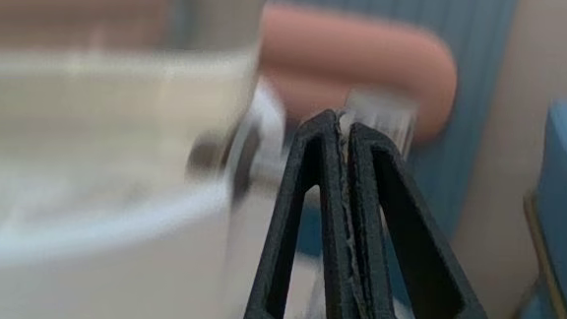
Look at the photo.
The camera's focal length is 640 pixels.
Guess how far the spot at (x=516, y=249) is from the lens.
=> The camera is 4.5 feet from the spot at (x=516, y=249).
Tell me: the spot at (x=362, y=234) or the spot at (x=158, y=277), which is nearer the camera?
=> Should be the spot at (x=362, y=234).
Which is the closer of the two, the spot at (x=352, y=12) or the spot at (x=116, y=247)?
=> The spot at (x=116, y=247) is nearer.
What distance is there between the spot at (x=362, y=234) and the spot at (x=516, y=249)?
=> That's roughly 4.5 feet.
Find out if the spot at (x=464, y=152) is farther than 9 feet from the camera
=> Nope
